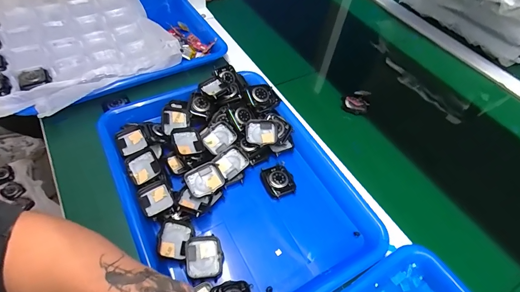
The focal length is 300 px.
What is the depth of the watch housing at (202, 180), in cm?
36.7
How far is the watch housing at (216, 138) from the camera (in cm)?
41.6
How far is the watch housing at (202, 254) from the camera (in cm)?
32.6
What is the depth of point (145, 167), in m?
0.367
